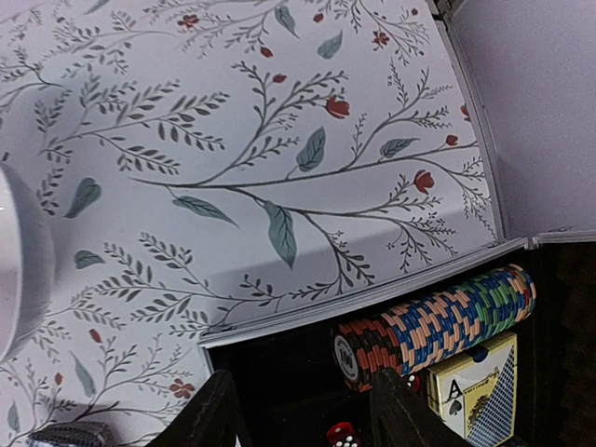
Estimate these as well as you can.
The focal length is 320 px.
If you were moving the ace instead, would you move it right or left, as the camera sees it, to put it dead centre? left
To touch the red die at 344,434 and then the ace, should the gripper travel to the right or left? right
